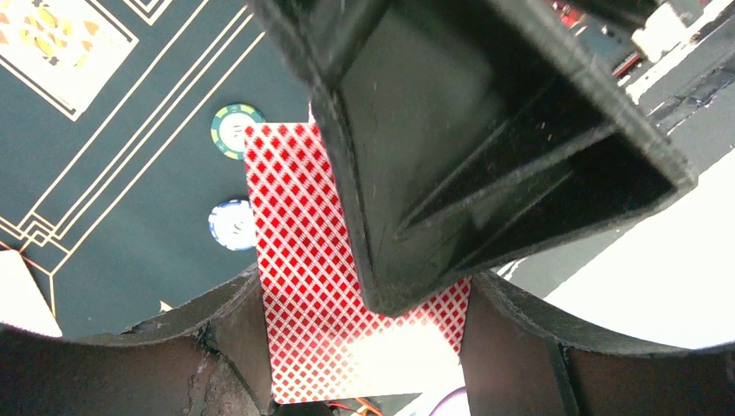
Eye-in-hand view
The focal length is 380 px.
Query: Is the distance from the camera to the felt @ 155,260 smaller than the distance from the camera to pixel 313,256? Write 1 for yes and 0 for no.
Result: 0
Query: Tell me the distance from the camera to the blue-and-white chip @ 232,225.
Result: Approximately 0.291 meters.
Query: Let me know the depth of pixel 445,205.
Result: Approximately 0.075 meters.
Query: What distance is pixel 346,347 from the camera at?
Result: Approximately 0.119 meters.
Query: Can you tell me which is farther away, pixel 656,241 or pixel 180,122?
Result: Pixel 656,241.
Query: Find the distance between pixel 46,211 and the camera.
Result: Approximately 0.290 meters.
